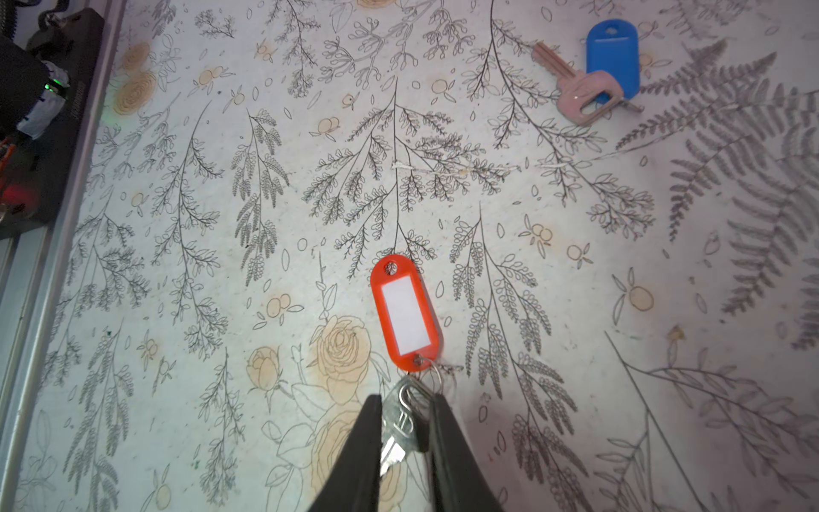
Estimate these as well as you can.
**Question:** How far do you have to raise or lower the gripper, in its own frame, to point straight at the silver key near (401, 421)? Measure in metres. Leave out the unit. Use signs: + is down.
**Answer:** 0.022

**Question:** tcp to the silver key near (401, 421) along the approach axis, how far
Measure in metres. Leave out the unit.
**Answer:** 0.012

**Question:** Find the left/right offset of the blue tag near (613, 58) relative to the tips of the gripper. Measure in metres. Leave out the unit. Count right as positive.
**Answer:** 0.103

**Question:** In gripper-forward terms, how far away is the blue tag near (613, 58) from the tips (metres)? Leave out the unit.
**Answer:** 0.100

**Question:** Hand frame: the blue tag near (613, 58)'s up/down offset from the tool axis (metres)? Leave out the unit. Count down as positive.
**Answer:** -0.102

